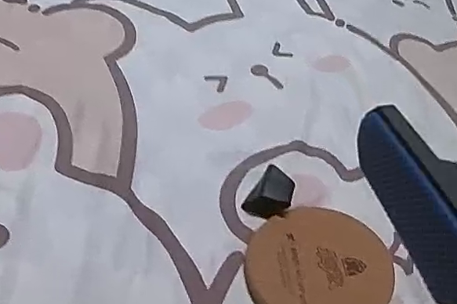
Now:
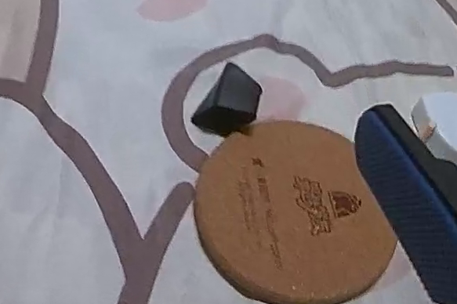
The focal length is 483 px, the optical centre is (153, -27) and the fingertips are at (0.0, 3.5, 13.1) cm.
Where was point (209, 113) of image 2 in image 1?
[255, 201]
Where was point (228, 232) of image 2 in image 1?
[269, 285]
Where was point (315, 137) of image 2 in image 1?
[333, 219]
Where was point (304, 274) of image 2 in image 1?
out of view
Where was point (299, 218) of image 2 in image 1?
[320, 276]
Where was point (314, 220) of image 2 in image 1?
[331, 278]
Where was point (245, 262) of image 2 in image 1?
out of view
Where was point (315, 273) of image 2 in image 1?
out of view
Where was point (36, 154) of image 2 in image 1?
[127, 229]
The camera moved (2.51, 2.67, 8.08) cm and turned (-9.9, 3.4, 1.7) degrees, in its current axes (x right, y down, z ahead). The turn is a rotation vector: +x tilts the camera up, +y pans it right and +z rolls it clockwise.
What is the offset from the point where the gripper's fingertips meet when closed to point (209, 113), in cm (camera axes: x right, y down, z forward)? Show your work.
In image 1: (255, 201)
Lens distortion: too large to triangulate
Estimated depth ≈ 22.2 cm
Right of the camera ≈ 2.7 cm
Down from the camera ≈ 6.7 cm
Offset = (right, down, depth) - fingertips = (2.7, 6.7, 22.2) - (0.0, 3.5, 13.1) = (2.7, 3.2, 9.1) cm
If I closed now, would that point be between the fingertips? no
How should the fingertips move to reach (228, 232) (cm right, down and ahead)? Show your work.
In image 1: (269, 285)
Lens distortion: too large to triangulate
Estimated depth ≈ 17.3 cm
Right of the camera ≈ 3.0 cm
Down from the camera ≈ 10.4 cm
Offset = (right, down, depth) - fingertips = (3.0, 10.4, 17.3) - (0.0, 3.5, 13.1) = (3.0, 6.9, 4.2) cm
If I closed now, would that point be between the fingertips? no
